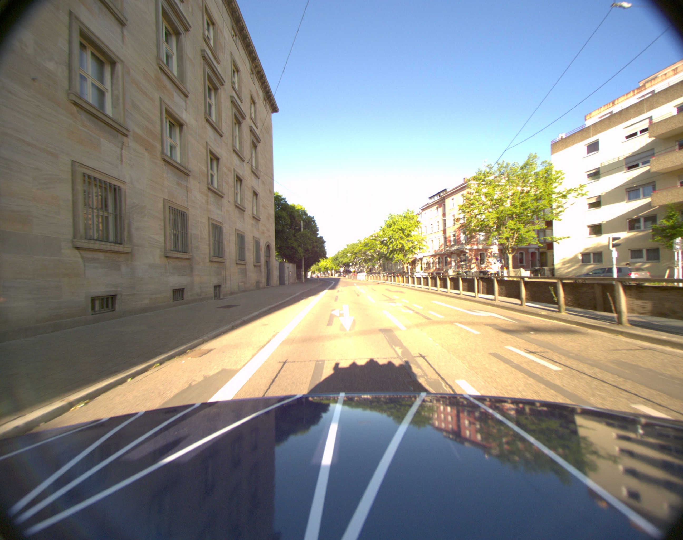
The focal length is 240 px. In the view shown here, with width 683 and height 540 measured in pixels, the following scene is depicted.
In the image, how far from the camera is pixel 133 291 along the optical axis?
334 inches

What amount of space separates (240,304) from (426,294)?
1098 cm

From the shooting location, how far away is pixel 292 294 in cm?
1802

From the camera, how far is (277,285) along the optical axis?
26362mm

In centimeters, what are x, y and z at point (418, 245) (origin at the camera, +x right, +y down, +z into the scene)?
(1546, -549, 4902)

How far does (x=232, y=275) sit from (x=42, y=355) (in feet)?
37.2

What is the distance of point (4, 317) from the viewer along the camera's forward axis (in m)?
5.26

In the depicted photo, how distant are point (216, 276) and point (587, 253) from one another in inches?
1371

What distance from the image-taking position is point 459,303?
10648mm

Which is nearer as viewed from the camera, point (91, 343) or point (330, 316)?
point (91, 343)

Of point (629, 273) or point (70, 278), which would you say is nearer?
point (70, 278)

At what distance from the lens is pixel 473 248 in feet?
128

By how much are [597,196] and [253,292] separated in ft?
112

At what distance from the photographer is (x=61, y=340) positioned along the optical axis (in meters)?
5.89

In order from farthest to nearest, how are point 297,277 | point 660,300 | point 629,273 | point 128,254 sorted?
1. point 297,277
2. point 629,273
3. point 128,254
4. point 660,300

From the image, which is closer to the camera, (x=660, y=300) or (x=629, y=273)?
(x=660, y=300)

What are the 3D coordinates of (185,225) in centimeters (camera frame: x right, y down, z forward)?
(-740, -223, 1130)

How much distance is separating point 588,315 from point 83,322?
14.4 meters

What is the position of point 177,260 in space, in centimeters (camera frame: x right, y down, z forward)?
(-738, -54, 1072)

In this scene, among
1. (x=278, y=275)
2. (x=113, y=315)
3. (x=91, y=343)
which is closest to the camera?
(x=91, y=343)

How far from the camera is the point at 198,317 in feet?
29.2

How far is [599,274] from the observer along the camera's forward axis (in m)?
18.5

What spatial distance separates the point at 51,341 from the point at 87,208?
3.88m
